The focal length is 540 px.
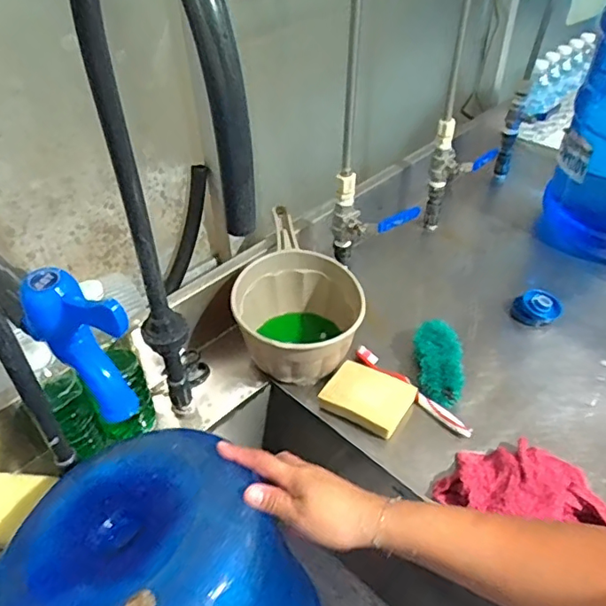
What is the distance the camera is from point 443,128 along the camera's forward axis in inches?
33.81

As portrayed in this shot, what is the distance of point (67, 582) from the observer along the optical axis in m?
0.435

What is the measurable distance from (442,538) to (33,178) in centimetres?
58.5

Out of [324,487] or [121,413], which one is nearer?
[121,413]

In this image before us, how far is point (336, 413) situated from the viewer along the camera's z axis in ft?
2.237

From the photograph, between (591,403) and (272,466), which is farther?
(591,403)

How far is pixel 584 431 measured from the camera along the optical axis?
2.196ft

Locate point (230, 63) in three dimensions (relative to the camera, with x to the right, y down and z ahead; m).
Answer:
(-0.037, -0.123, 0.277)

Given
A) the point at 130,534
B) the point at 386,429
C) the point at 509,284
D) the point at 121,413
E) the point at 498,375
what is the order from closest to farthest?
the point at 121,413, the point at 130,534, the point at 386,429, the point at 498,375, the point at 509,284

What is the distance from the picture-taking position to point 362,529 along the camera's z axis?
0.434 meters

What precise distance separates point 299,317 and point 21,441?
1.298 ft

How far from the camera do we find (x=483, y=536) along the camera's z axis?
41.2 centimetres

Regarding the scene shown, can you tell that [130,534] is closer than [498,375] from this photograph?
Yes

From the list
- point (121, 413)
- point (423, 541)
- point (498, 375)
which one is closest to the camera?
point (121, 413)

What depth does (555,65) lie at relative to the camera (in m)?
1.186

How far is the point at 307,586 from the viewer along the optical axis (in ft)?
1.941

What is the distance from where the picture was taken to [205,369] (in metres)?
0.754

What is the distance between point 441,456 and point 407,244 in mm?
452

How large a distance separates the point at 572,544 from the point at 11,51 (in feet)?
2.276

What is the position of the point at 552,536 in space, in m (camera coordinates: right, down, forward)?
(0.184, 0.173, 0.402)

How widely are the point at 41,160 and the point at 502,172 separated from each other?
854mm

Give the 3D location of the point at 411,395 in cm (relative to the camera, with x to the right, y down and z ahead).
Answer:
(13.6, 11.6, 68.2)

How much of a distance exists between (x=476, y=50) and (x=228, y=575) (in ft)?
3.575
